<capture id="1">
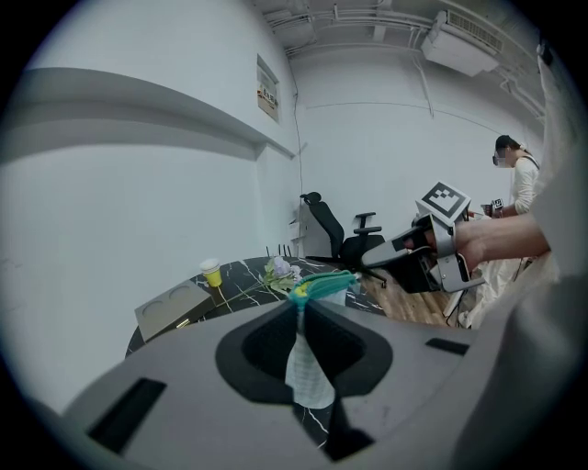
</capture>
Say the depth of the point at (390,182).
1.46 m
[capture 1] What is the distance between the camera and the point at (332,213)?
1.74 m
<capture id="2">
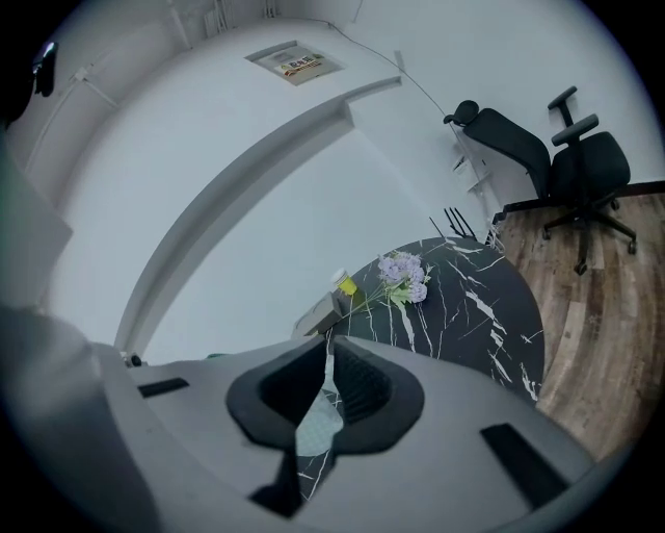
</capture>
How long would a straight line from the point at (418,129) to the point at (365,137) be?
0.40 m
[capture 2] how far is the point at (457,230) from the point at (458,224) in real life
0.06 m
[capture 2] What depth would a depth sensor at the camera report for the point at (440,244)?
0.43 m
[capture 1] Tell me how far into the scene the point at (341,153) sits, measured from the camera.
1.51 m
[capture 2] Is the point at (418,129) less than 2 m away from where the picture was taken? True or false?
true
